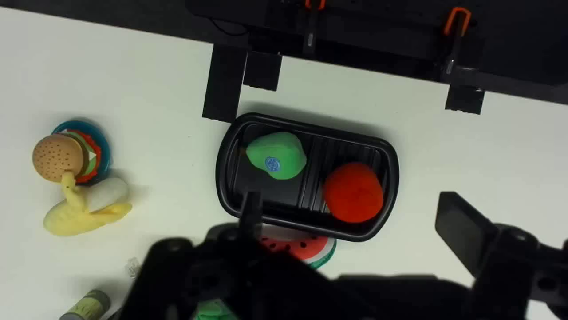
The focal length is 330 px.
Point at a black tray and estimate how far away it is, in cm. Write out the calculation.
Location: (296, 210)
Endpoints: (217, 159), (396, 196)
Size in the image = √((396 - 217)² + (196 - 159)²) = 183 px
Physical size ≈ 25.8 cm
Depth = focal length · physical size / size in the image = 330 · 25.8 / 183 = 46.5 cm
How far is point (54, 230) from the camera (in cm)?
46.5
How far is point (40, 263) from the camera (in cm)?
53.7
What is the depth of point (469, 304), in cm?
7.6
